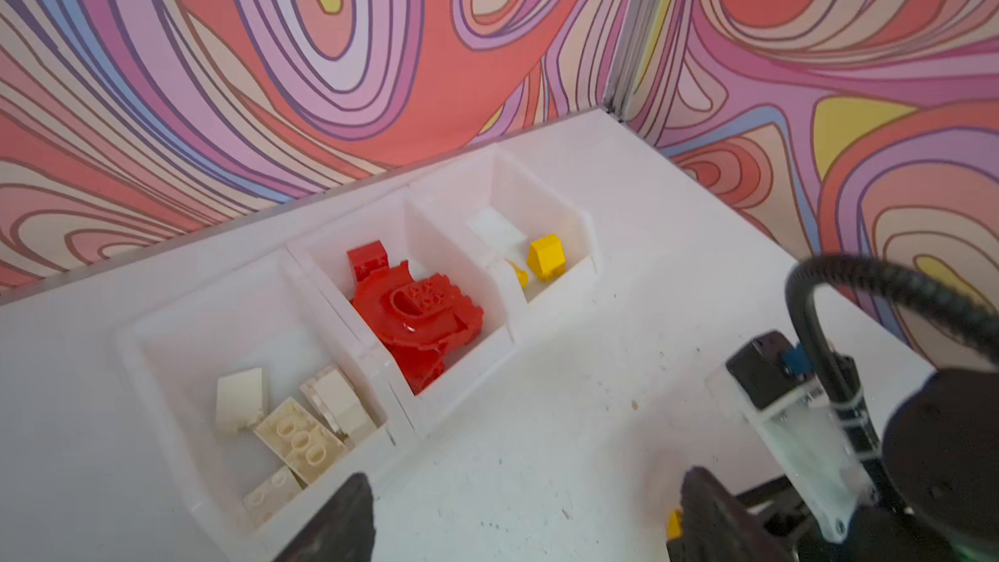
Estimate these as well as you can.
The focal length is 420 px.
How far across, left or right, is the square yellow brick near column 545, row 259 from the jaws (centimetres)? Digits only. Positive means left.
-3.0
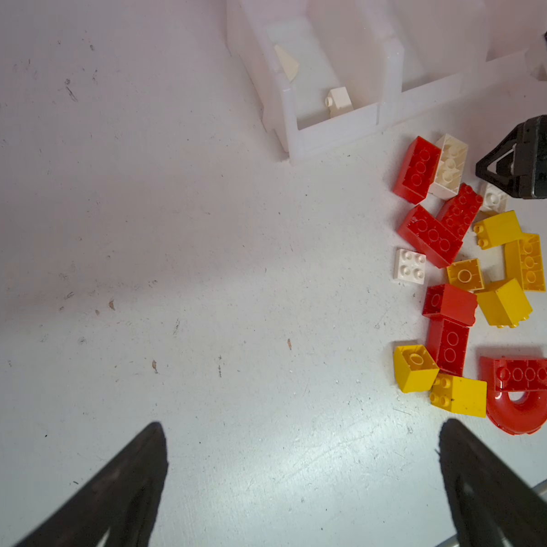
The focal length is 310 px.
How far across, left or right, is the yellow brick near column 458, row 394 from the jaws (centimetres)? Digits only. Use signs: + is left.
-15.7
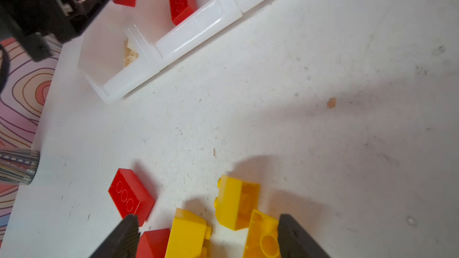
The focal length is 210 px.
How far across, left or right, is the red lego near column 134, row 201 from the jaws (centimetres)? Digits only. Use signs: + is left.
+7.6
